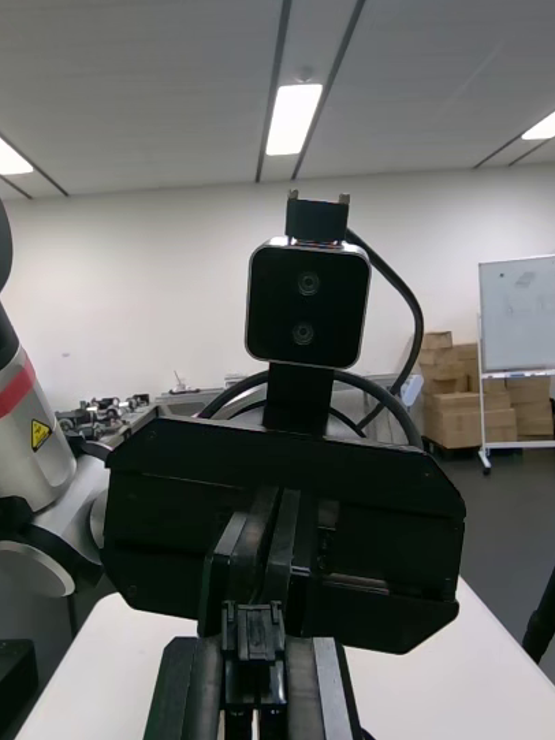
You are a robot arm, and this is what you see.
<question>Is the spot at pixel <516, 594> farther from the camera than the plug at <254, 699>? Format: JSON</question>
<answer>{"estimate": true}</answer>
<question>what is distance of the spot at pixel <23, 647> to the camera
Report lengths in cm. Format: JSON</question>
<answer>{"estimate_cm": 185.3}</answer>
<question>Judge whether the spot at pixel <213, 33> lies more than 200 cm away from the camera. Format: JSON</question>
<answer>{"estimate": true}</answer>
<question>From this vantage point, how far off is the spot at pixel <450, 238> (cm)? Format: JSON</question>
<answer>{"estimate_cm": 501.6}</answer>
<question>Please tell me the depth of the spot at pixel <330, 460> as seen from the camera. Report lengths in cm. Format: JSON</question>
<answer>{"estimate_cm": 17.4}</answer>
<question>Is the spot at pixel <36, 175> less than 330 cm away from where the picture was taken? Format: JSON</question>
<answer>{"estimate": false}</answer>
